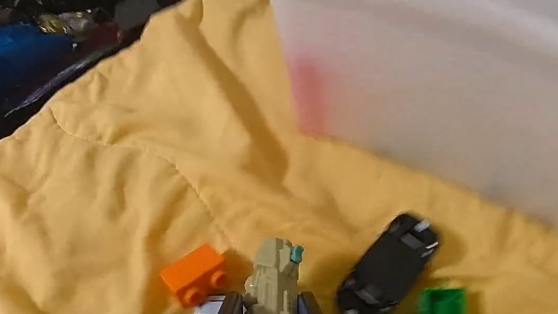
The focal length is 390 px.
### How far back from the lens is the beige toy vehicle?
about 13.3 cm

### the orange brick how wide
about 3.1 cm

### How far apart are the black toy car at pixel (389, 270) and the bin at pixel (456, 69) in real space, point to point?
about 10.2 cm

